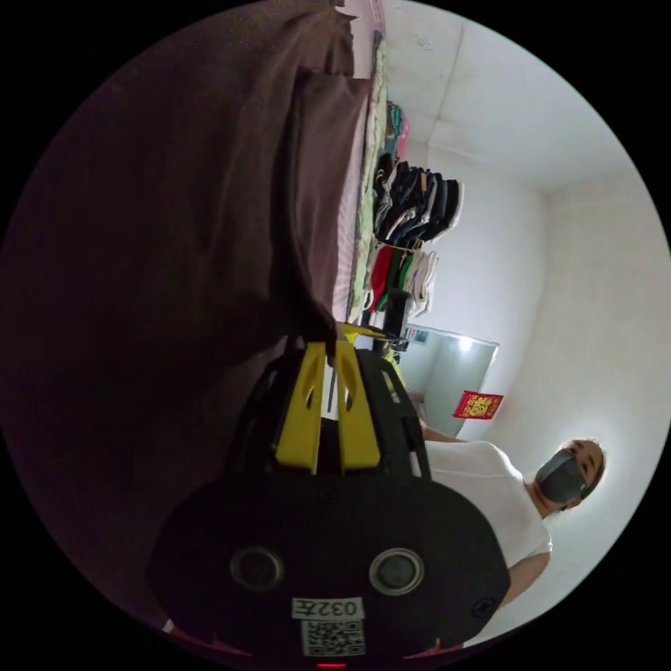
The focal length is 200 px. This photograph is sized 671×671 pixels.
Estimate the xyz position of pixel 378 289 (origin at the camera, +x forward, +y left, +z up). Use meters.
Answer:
(0.915, -0.197, 0.255)

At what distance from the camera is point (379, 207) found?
33.44 inches

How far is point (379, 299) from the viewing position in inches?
39.50

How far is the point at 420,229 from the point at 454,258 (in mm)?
1327

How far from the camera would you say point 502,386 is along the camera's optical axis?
7.606 ft

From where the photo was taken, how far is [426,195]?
774mm

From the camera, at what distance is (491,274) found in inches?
74.88

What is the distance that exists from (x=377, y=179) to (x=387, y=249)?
0.360m

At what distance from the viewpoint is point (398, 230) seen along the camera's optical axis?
41.97 inches

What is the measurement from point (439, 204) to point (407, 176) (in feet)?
0.733

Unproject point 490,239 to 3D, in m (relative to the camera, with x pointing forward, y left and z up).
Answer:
(1.764, -1.863, 1.260)

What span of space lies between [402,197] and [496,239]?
198.2 centimetres

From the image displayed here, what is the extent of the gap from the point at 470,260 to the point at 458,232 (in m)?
0.365

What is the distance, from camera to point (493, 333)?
2129mm

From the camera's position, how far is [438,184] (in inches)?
30.81

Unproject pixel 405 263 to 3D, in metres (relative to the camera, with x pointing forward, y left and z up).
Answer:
(0.893, -0.337, 0.389)

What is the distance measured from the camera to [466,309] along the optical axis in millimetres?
2120

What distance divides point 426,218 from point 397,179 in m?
0.253
